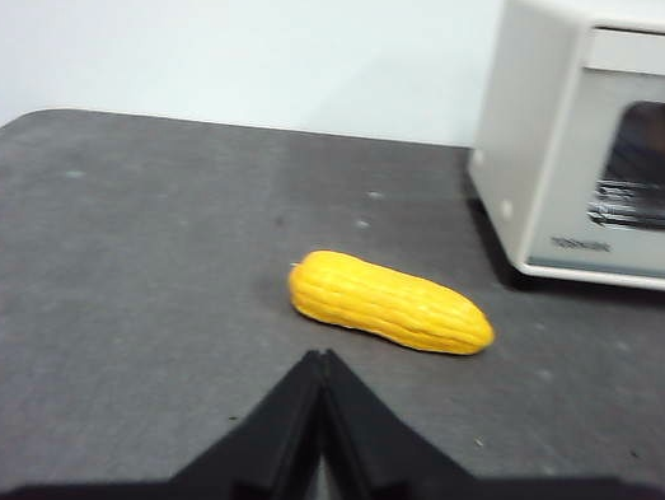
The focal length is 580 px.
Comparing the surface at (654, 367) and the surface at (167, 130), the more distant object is the surface at (167, 130).
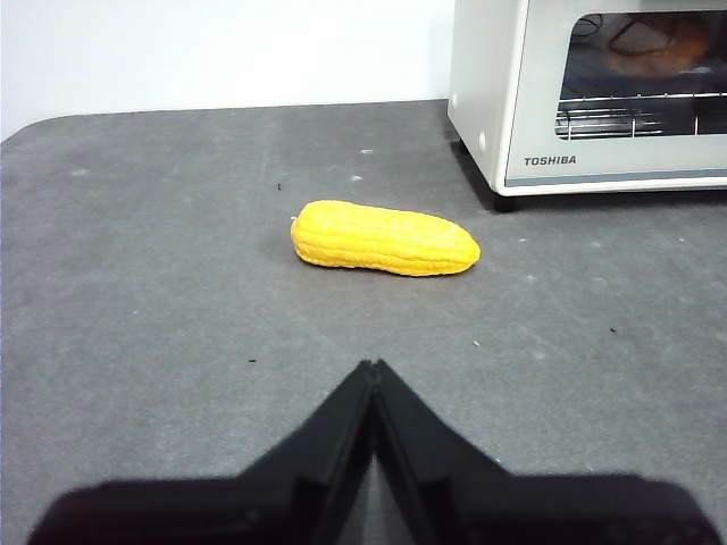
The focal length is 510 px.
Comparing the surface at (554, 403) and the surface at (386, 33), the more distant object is the surface at (386, 33).
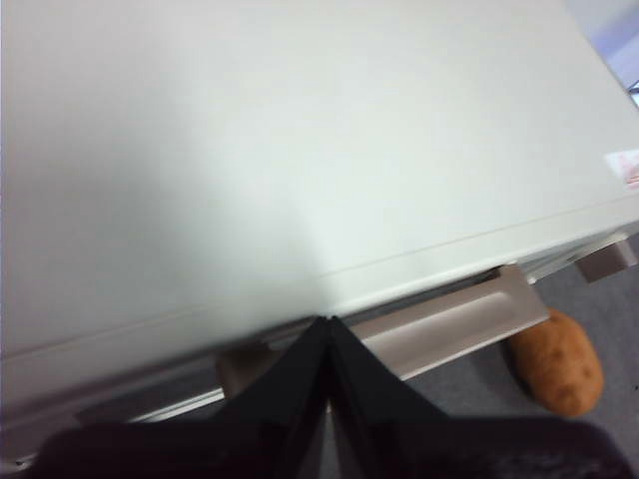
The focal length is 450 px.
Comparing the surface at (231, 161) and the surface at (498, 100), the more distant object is the surface at (498, 100).
